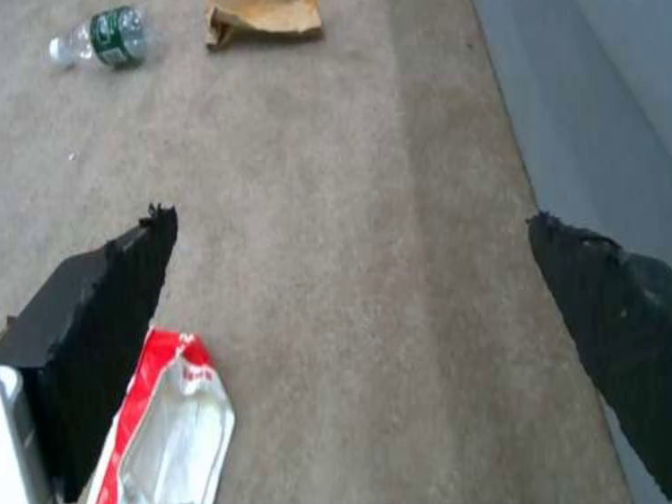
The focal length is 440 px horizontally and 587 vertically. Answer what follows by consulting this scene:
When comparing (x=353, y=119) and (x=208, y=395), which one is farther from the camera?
(x=353, y=119)

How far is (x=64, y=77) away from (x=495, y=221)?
2.206 ft

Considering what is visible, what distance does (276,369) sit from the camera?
39.2 cm

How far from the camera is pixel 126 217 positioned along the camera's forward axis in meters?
0.509

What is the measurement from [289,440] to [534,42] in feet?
1.076

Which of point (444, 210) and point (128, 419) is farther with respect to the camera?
point (444, 210)

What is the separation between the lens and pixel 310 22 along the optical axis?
620mm

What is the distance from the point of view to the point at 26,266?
488 mm

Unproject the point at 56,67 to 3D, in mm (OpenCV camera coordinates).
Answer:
(-465, -230, 701)

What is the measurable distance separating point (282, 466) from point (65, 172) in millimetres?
433

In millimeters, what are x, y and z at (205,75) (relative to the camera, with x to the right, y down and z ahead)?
(-195, -197, 635)

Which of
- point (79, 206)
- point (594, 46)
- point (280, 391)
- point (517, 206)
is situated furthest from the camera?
point (79, 206)

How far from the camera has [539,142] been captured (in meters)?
0.404

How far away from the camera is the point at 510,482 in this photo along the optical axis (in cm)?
32.7

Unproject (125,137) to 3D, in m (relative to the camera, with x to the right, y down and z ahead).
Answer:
(-0.289, -0.117, 0.585)

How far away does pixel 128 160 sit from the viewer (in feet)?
1.836

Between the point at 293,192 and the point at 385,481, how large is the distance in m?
0.256

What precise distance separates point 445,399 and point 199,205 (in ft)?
1.029

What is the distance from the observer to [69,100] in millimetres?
647

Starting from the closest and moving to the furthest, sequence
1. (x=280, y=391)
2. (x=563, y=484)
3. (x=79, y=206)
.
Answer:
1. (x=563, y=484)
2. (x=280, y=391)
3. (x=79, y=206)

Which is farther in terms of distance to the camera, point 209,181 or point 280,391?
point 209,181

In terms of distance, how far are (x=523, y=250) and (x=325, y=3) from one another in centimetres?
45.1

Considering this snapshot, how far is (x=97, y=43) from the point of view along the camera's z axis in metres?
0.633
